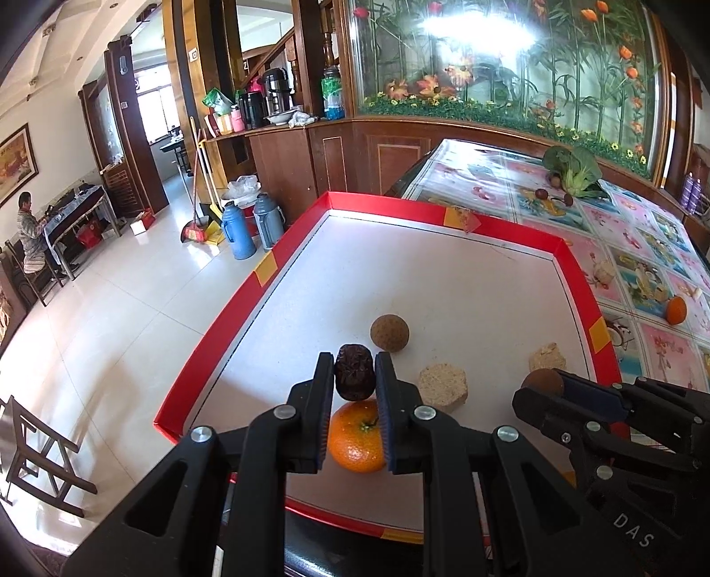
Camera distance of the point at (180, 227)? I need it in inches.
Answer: 85.8
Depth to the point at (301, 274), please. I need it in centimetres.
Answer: 21.9
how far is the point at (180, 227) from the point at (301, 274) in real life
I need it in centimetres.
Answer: 259.6
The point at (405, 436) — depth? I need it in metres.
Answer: 0.073
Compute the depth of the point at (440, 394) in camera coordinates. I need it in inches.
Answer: 4.9
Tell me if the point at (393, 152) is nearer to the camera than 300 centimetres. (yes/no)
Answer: Yes.
